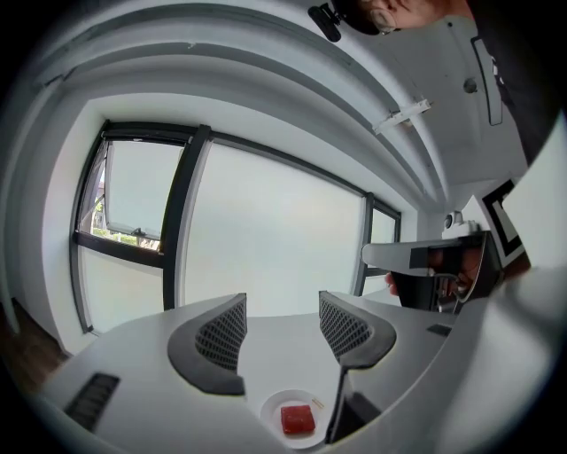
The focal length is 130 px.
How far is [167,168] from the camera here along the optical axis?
660mm

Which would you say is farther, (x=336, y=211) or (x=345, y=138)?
(x=336, y=211)

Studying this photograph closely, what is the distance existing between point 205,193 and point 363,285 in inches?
65.71

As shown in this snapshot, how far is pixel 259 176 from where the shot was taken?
0.902m

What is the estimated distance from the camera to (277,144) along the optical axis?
83.2 cm

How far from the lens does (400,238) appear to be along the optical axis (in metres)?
1.589

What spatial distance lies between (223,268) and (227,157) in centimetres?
74.5

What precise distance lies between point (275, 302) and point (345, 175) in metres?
1.215

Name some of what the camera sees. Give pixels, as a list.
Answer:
- plate (273,409)

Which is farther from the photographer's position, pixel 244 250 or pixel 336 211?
pixel 336 211

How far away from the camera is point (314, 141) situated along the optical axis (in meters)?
0.745

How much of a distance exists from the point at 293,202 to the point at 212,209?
0.579 m

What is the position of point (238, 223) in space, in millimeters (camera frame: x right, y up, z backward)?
(-297, 30, -848)

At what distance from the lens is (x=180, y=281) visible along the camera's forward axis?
675 millimetres

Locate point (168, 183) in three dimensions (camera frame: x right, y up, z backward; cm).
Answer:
(-72.5, 28.6, -66.4)

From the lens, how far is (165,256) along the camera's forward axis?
59.5 centimetres

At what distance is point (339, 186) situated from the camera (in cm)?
119.6
